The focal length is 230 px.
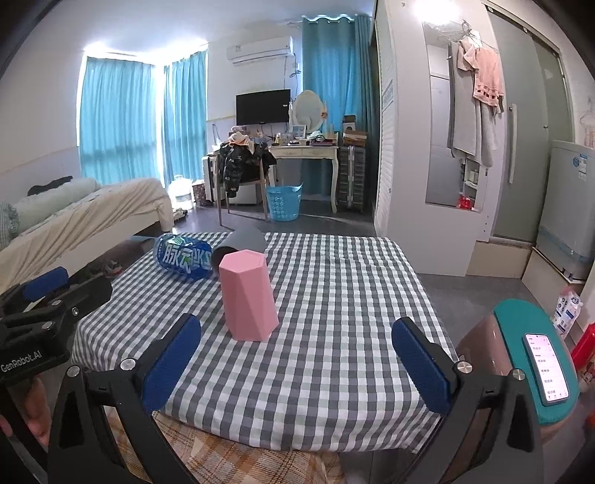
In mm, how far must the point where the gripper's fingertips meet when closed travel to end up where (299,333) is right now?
155

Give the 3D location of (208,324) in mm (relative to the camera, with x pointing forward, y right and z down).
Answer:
(279, -120, 99)

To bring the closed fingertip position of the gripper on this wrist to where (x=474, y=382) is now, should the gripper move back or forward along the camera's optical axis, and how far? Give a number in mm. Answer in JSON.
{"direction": "back", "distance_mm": 80}

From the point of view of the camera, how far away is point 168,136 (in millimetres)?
2999

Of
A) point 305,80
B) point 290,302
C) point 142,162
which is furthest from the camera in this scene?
point 142,162

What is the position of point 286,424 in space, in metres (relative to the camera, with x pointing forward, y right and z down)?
(0.162, -0.010, 0.156)

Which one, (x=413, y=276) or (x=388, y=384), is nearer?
(x=388, y=384)

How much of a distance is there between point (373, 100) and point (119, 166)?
11.112 ft

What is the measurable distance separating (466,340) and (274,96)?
9.581 ft

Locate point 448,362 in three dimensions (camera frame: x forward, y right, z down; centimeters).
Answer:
(6.3, 5.5, 4.1)

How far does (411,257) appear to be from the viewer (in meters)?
1.267

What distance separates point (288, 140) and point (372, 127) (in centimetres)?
97.6

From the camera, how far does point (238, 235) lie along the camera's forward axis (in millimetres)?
383

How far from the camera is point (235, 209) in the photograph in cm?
255.1

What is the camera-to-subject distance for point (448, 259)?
1.206 meters

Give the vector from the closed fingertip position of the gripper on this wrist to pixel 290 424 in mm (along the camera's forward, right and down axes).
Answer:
(33, -7, 119)

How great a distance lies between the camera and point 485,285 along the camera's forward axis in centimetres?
112.7

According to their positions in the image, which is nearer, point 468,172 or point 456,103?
point 456,103

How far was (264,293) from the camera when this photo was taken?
245 mm

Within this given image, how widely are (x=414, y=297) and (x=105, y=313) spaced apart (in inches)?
19.86

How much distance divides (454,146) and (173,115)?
378.9 centimetres

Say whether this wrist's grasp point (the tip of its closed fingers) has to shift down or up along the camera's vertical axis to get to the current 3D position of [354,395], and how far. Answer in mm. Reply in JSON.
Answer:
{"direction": "down", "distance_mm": 105}

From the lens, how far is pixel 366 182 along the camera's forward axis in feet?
7.374

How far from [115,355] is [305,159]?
2.689 meters

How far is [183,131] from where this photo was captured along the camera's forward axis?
2.932 m

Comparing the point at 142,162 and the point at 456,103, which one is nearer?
the point at 456,103

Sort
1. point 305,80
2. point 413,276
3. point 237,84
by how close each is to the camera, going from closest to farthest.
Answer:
point 413,276 < point 305,80 < point 237,84
